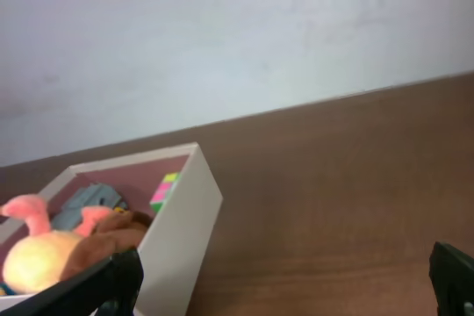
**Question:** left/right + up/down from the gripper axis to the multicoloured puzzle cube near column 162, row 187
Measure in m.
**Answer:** Shift 0.143 meters left and 0.107 meters down.

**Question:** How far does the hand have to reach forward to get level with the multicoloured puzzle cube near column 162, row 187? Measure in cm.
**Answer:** About 22.8 centimeters along the axis.

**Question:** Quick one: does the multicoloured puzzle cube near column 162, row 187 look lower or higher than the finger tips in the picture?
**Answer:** The multicoloured puzzle cube near column 162, row 187 is higher in the picture.

